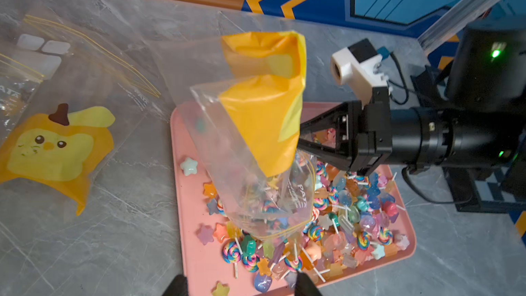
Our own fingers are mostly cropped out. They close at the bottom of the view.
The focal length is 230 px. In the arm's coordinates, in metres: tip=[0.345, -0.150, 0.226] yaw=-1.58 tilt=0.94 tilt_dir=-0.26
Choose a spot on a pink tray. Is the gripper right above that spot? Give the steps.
Pink tray: at (207, 271)
Going straight down, the gripper lands at: (186, 274)
Error right in the image: about 0.024 m
Error up in the image: about 0.002 m
Image right, in the arm's axes = (cos(yaw), sin(yaw)) = (cos(-1.58), sin(-1.58)) = (-0.009, -1.000)
Image up, in the arm's axes = (-sin(yaw), cos(yaw)) = (1.000, -0.009)
Move = error right * image right + error up * image up = 0.024 * (-0.009, -1.000) + 0.002 * (1.000, -0.009) = (0.002, -0.024) m
Goal = tip + move = (0.345, -0.150) + (0.002, -0.024) = (0.347, -0.174) m
Distance to move = sqrt(0.002^2 + (-0.024)^2) = 0.024 m
Lined up (within 0.02 m)? 0.024 >= 0.02, so no
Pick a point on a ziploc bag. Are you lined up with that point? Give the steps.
Ziploc bag: at (232, 106)
Going straight down, the gripper lands at: (186, 274)
Error right in the image: about -0.007 m (measured in the arm's xy plane; from this camera angle, the point appears right of the landing spot)
Error up in the image: about 0.080 m
Image right, in the arm's axes = (cos(yaw), sin(yaw)) = (cos(-1.58), sin(-1.58)) = (-0.009, -1.000)
Image up, in the arm's axes = (-sin(yaw), cos(yaw)) = (1.000, -0.009)
Move = error right * image right + error up * image up = -0.007 * (-0.009, -1.000) + 0.080 * (1.000, -0.009) = (0.080, 0.006) m
Goal = tip + move = (0.345, -0.150) + (0.080, 0.006) = (0.425, -0.144) m
Distance to move = sqrt(0.080^2 + 0.006^2) = 0.080 m
Lined up (within 0.02 m)? 0.080 >= 0.02, so no
